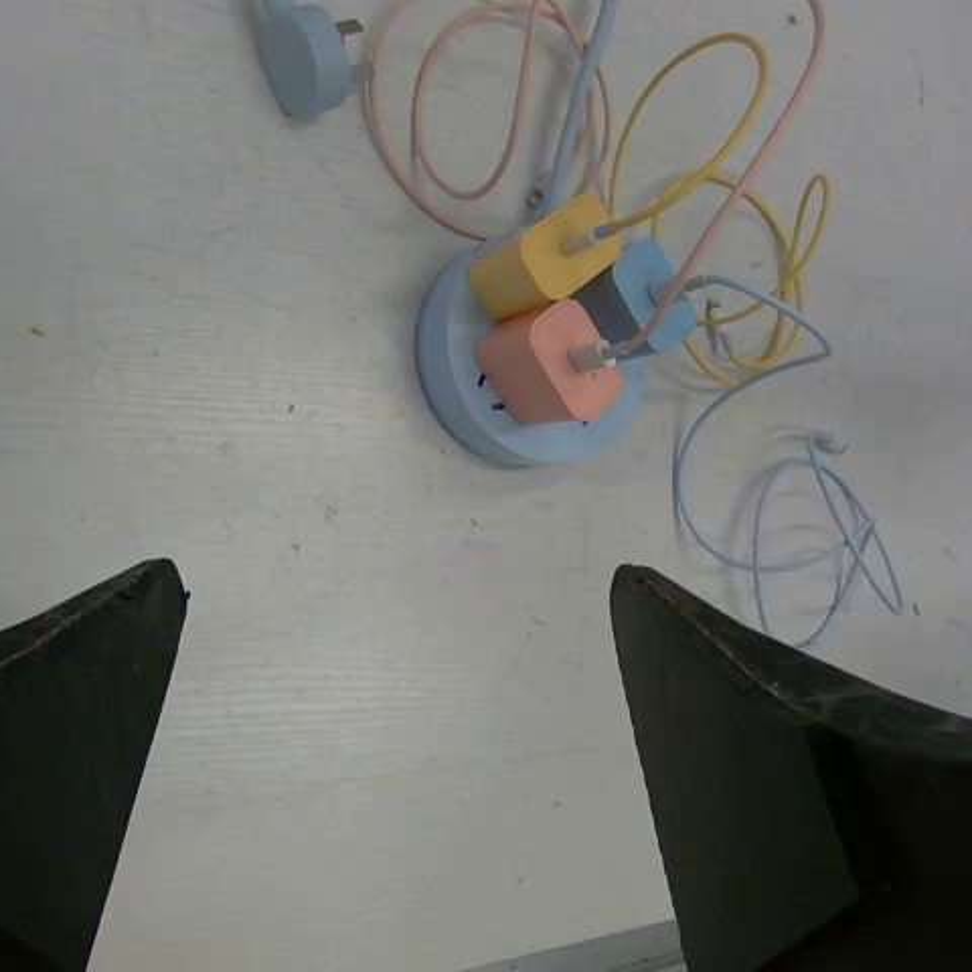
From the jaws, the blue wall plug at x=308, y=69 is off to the left as seen in the photo.
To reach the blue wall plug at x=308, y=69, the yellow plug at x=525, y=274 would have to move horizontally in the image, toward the left.
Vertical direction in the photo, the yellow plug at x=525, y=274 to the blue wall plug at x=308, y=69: up.
